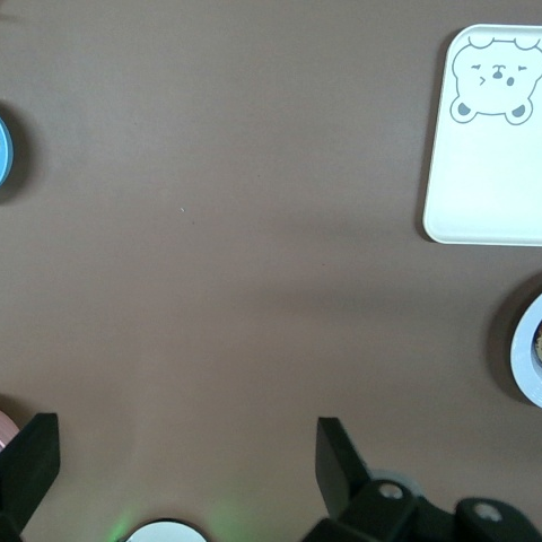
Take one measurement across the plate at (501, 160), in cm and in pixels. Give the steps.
Real size ≈ 27.1 cm
Edge pixels: (498, 25), (498, 244)
Size in pixels = 244 − 25 = 219 px
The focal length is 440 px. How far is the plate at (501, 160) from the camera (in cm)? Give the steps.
Distance from the camera = focal length × real size / size in pixels = 440 × 27.1 / 219 = 54.4 cm
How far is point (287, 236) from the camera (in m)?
0.593
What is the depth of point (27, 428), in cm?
13.6
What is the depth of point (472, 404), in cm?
65.3
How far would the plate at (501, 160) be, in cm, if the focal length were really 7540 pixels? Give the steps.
Distance from the camera = focal length × real size / size in pixels = 7540 × 27.1 / 219 = 933.0 cm
